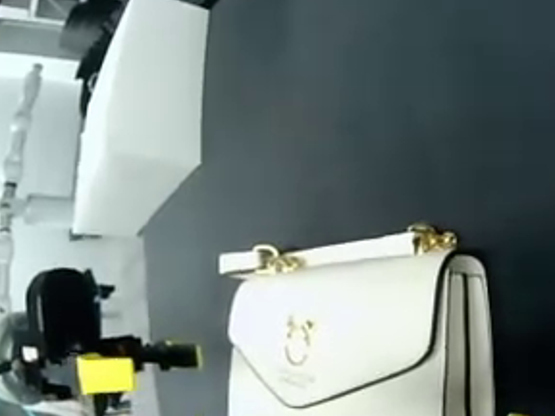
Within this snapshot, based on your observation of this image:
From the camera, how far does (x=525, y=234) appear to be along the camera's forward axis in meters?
0.184

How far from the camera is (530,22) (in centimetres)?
19.3

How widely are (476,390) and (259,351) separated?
15.1 cm

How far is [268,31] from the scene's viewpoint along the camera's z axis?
461 millimetres

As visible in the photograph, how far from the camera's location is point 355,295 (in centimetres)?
20.7

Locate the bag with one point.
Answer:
(361,374)

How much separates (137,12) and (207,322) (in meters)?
0.488

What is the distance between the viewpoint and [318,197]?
334 mm

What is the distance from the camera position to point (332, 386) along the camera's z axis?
20.4cm

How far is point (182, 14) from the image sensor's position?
0.628 m

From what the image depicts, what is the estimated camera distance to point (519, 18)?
20.0 cm

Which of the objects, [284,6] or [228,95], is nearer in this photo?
[284,6]

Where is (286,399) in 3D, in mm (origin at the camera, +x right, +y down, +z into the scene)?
(2, 117, 233)

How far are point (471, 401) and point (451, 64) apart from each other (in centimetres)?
20.6

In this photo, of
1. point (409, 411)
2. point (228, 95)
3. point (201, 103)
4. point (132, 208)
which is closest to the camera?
point (409, 411)

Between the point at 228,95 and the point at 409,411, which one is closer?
the point at 409,411

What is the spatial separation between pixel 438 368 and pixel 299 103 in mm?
285

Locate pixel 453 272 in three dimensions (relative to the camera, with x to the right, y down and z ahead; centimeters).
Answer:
(8.5, 3.0, 18.3)
